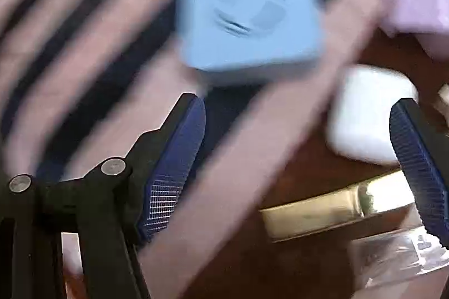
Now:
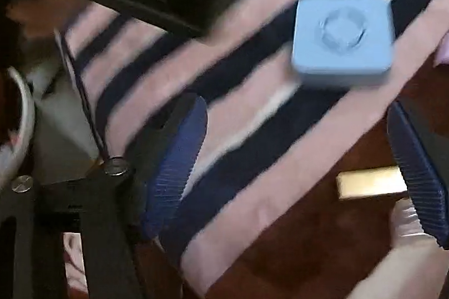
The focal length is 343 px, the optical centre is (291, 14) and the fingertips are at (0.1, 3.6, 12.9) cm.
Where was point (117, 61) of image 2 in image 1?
[1, 82]
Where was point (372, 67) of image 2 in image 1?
[297, 51]
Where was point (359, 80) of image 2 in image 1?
[282, 71]
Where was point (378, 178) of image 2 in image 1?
[320, 213]
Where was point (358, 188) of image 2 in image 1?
[293, 230]
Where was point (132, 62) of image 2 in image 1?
[15, 81]
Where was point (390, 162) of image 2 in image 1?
[337, 181]
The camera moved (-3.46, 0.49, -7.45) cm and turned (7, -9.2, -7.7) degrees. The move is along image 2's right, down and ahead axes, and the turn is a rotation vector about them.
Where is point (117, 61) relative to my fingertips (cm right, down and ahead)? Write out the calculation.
In image 1: (1, 82)
Lens distortion: too large to triangulate
Depth: about 30.1 cm
Right of the camera: about -17.0 cm
Down from the camera: about 4.7 cm
Offset = (right, down, depth) - fingertips = (-17.0, 4.7, 30.1) - (0.1, 3.6, 12.9) = (-17.1, 1.1, 17.2) cm
Is that point where the fingertips would close? no
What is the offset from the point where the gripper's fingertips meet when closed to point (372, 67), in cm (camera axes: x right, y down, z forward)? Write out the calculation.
In image 1: (297, 51)
Lens distortion: small
Without the rotation = (297, 51) rotated by (-7, 9.2, 7.7) degrees = (345, 99)
Disparity in y = 99 - 67 = 32 px
Pixels from centre = 99 - 14 = 85 px
Depth = (focal length * move down - pixels from centre * move ahead) / disparity = (343 * 0.49 - 85 * (-7.45)) / 32 = (168.07 - (-633.25)) / 32 = 801.32 / 32 = 25.0 cm
Right of the camera: about 6.1 cm
Down from the camera: about 4.0 cm
Offset = (right, down, depth) - fingertips = (6.1, 4.0, 25.0) - (0.1, 3.6, 12.9) = (6.0, 0.4, 12.1) cm
Is that point where the fingertips would close? no
